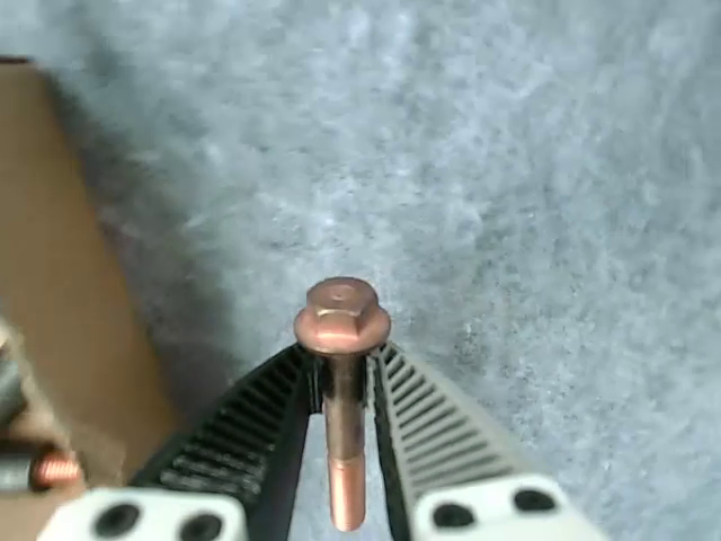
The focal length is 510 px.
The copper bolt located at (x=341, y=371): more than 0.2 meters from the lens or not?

No.

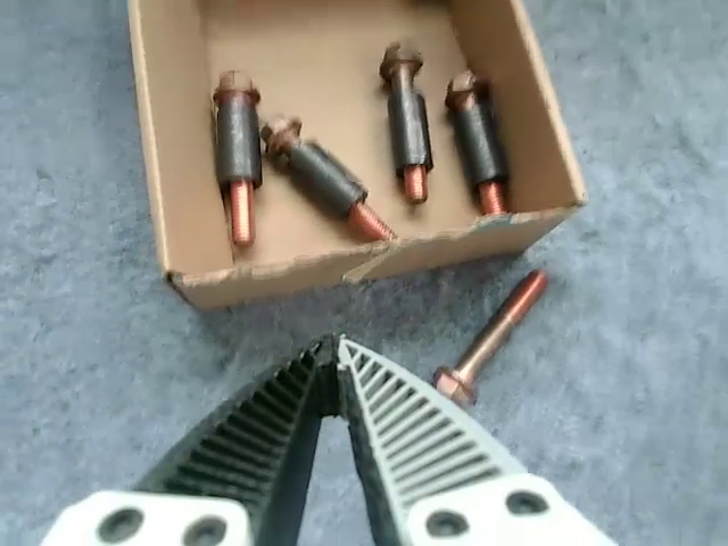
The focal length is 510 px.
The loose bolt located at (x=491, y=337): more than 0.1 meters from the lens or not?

Yes.

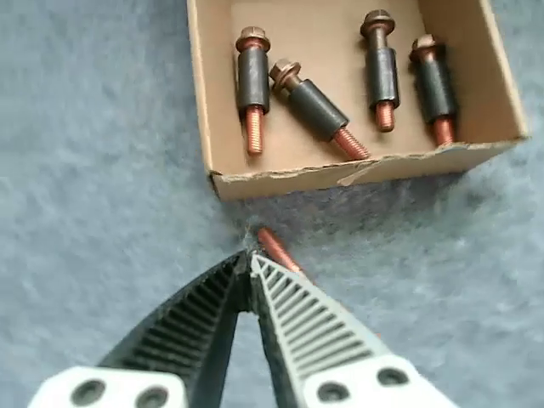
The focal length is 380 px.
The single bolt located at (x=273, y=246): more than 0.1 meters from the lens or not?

Yes.

